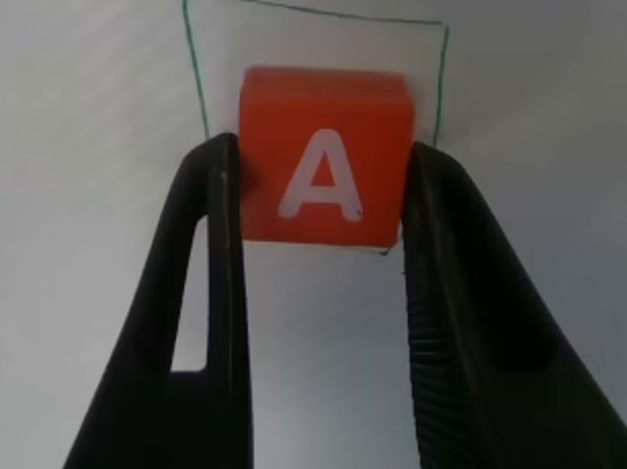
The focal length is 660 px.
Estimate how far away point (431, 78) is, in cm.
12.3
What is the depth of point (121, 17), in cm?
12.1
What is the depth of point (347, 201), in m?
0.118
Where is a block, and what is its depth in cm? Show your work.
Position in the image: (324, 132)
Opposite edges: (319, 242), (329, 70)
Apparent size = sqrt((329 - 319)^2 + (242 - 70)^2) = 172 px
Physical size ≈ 3.1 cm
Distance = focal length * physical size / apparent size = 660 * 3.1 / 172 = 11.9 cm
